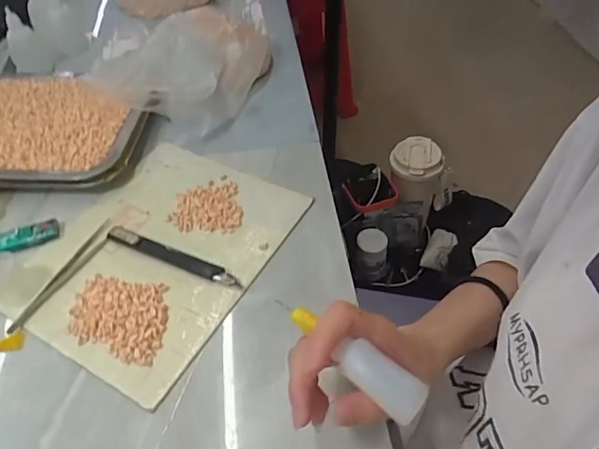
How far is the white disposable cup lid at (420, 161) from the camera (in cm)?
78.3
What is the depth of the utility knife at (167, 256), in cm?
43.2
